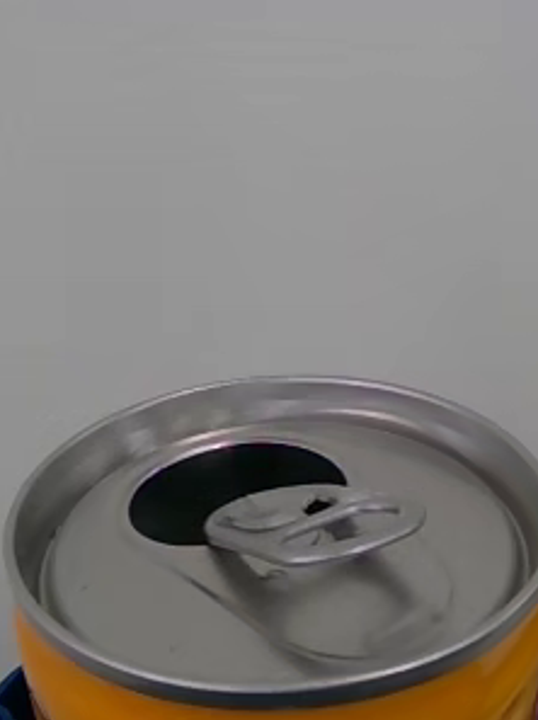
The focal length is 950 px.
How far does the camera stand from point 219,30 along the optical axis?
7.90 inches

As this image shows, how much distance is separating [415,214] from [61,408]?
0.340ft

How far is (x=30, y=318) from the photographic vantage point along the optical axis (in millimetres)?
202

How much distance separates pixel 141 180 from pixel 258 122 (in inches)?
1.20

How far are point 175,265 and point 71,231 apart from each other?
2.6 cm

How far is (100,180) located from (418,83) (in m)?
0.085

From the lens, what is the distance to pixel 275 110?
0.704ft

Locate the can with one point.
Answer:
(289, 626)

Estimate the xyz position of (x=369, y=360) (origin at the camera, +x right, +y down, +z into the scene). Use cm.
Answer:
(2.7, 0.0, 26.0)

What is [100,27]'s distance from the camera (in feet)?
0.617

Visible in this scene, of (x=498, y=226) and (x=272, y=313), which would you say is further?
(x=498, y=226)

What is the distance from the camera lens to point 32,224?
0.195 meters

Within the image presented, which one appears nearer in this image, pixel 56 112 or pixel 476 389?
pixel 56 112

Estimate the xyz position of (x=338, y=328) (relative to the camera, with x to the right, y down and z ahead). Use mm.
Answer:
(18, -8, 249)

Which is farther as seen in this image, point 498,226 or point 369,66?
point 498,226

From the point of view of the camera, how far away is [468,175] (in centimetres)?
25.4

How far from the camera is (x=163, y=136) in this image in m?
0.203

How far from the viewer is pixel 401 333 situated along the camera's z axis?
262 mm
